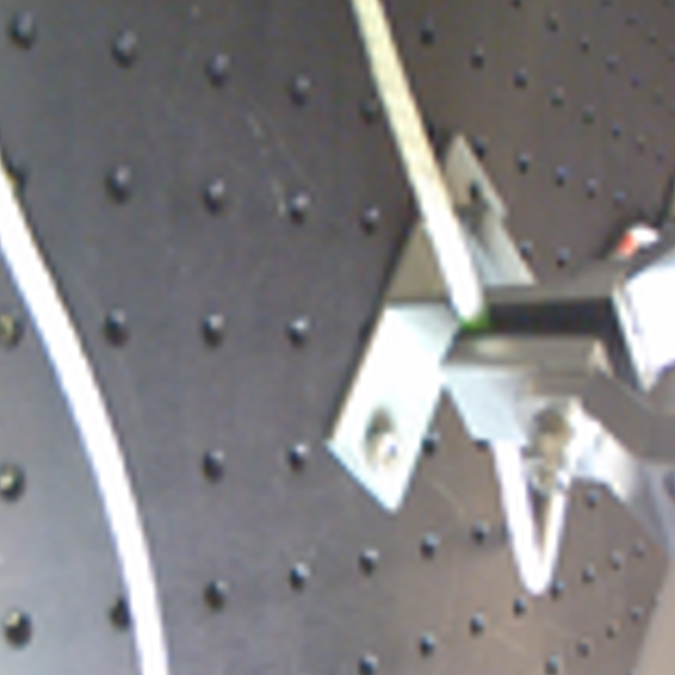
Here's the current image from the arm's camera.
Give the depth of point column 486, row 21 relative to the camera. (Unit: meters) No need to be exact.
Approximately 0.22 meters.
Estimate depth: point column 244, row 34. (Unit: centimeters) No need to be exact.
Approximately 16 centimeters.
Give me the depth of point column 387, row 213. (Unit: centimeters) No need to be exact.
Approximately 19 centimeters.
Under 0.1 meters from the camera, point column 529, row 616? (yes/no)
No.
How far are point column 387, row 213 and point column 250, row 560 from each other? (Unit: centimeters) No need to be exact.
Approximately 8 centimeters.
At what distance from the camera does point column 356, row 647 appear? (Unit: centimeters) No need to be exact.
Approximately 18 centimeters.
